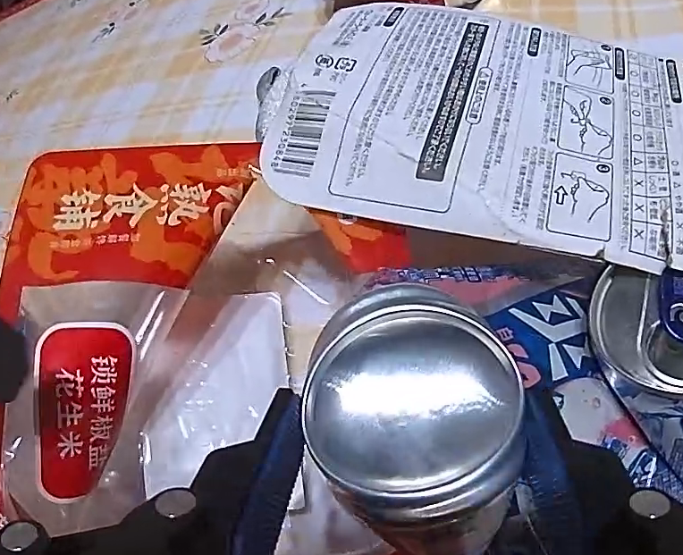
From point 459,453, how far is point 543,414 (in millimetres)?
19

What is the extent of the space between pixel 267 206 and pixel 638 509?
0.664 feet

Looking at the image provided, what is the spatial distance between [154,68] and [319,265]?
0.24 m

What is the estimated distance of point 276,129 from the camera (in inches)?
7.04

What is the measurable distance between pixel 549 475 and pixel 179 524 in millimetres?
66

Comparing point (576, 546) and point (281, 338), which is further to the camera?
point (281, 338)

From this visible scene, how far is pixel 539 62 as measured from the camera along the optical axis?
0.588 ft

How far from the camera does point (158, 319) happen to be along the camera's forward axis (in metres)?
0.15

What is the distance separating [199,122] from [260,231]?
10.0cm

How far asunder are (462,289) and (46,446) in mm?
121

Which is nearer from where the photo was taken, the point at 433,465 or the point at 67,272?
the point at 433,465

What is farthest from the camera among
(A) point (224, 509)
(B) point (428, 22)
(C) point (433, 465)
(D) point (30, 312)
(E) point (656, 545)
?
(B) point (428, 22)

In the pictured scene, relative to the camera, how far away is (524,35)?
18.9 centimetres

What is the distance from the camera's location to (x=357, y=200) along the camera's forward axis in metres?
0.16

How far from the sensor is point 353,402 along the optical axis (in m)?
0.12

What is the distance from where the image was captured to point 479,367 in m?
0.12

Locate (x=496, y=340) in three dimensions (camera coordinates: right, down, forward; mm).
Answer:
(34, 14, 118)

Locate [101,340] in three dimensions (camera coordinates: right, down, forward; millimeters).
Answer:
(-65, 17, 140)

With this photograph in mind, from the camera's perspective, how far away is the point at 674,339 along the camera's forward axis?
0.400 feet

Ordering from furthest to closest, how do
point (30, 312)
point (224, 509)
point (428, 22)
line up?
point (428, 22) > point (30, 312) > point (224, 509)

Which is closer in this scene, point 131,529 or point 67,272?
point 131,529

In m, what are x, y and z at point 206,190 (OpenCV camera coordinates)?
(-0.043, -0.027, 0.170)

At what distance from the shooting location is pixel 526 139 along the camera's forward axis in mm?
160
